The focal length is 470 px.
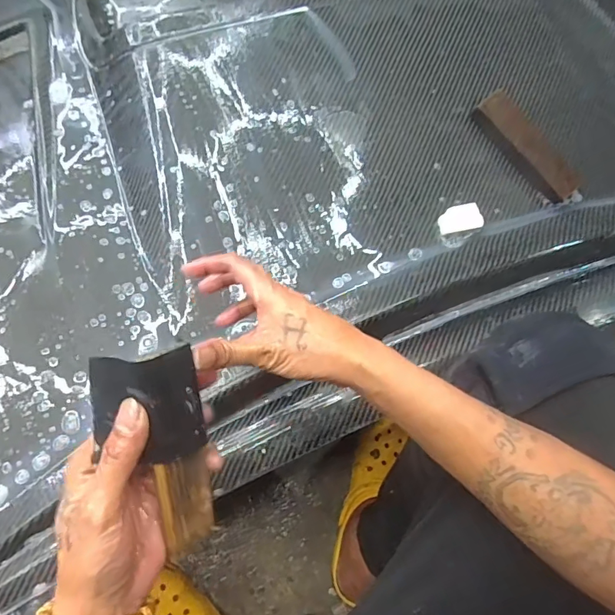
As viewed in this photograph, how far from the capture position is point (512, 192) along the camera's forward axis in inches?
22.27

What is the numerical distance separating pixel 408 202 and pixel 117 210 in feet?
1.075

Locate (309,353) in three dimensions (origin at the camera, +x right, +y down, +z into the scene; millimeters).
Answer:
(1, 33, 330)

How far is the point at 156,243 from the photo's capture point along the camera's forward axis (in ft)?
1.659

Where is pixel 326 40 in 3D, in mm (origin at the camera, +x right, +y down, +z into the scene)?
(23, -321, 566)

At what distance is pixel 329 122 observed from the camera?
54.4cm

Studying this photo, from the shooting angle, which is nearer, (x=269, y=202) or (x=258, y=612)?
(x=269, y=202)

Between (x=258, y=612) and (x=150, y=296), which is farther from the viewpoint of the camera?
(x=258, y=612)

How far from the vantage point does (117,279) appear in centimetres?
49.7

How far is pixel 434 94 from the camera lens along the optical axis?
57.0 centimetres

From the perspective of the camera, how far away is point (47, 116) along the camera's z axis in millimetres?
566

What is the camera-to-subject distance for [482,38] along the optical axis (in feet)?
1.965

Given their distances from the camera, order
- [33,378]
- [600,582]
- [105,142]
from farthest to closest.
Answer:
1. [105,142]
2. [33,378]
3. [600,582]

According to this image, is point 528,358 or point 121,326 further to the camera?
point 121,326

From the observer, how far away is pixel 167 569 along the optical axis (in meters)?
0.661

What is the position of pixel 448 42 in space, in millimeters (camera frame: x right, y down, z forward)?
(179, -336, 594)

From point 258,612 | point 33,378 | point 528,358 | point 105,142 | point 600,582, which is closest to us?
point 600,582

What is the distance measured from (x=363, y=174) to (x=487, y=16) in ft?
0.952

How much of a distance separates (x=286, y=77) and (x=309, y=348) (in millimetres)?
367

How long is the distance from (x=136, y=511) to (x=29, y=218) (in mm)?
366

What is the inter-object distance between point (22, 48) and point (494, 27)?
2.018ft

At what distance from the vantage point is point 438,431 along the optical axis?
316mm

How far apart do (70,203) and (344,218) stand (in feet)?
1.007
